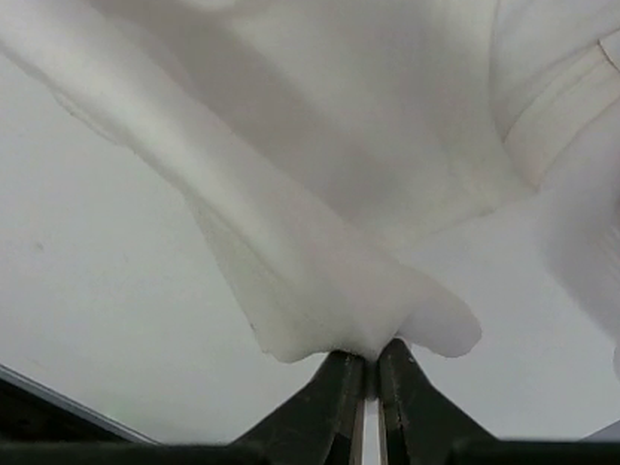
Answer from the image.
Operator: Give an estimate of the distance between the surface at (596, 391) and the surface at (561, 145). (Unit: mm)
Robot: 205 millimeters
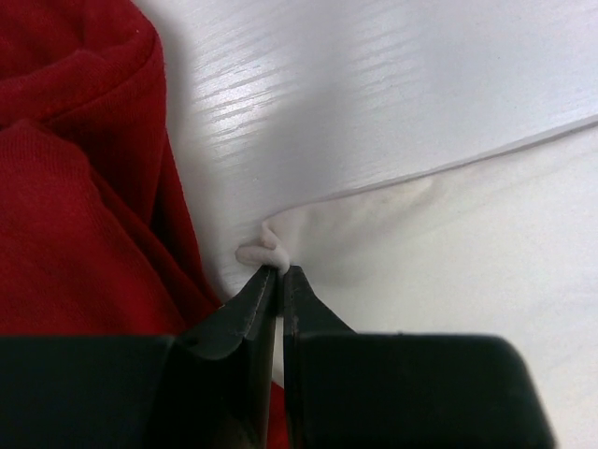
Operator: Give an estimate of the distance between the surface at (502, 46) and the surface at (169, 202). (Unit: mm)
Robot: 120 millimeters
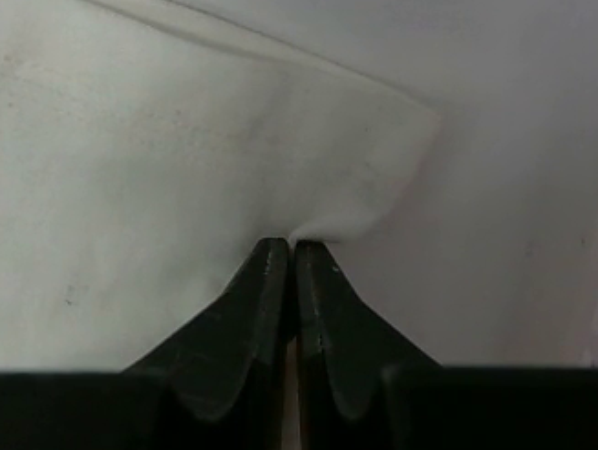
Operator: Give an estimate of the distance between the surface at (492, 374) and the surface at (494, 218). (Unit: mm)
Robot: 130 millimeters
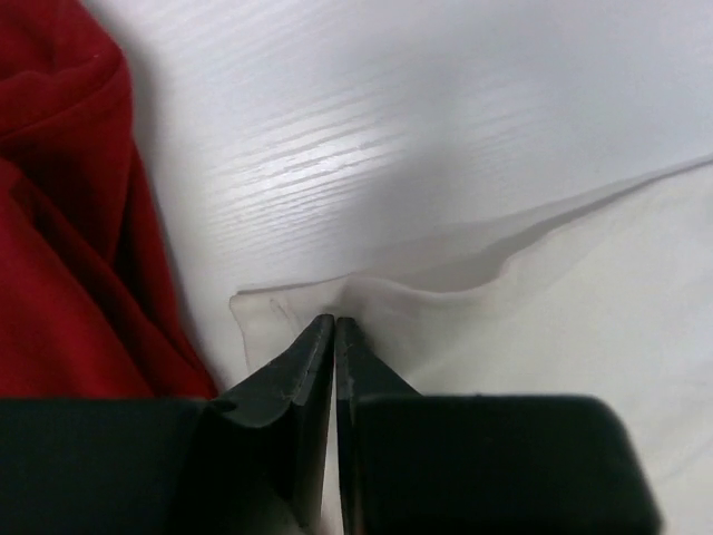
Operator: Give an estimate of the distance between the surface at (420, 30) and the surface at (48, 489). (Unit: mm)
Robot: 128 millimeters
